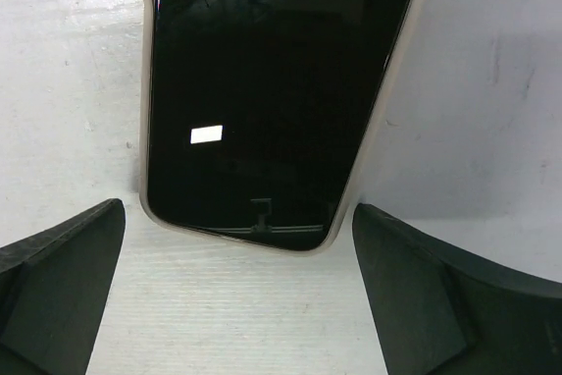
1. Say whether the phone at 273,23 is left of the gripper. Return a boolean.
false
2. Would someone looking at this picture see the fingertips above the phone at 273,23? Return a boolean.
false
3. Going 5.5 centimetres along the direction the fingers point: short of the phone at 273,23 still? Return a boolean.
false
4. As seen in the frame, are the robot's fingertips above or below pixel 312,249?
above
